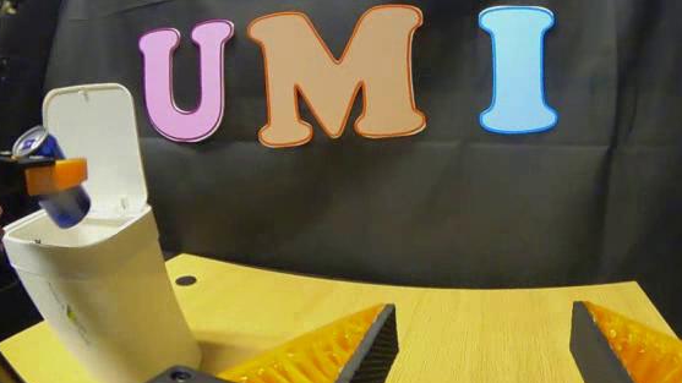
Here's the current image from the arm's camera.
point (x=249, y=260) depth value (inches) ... 37.5
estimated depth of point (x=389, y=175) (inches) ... 30.9
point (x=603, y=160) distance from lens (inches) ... 25.3
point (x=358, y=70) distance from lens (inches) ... 29.6
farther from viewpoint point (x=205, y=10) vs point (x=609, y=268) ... point (x=205, y=10)
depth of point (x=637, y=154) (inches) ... 24.4
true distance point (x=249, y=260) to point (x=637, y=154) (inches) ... 35.3
